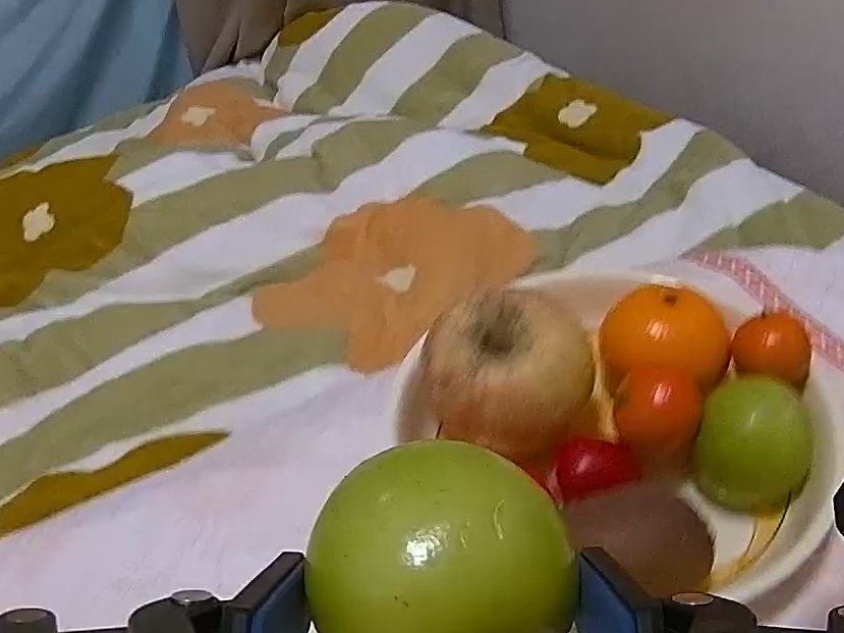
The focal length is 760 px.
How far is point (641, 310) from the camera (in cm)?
33.0
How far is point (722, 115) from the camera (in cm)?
108.5
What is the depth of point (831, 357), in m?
0.37
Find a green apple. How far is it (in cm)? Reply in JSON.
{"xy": [437, 563], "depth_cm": 12.4}
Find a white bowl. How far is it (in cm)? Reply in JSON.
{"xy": [765, 559], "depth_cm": 27.3}
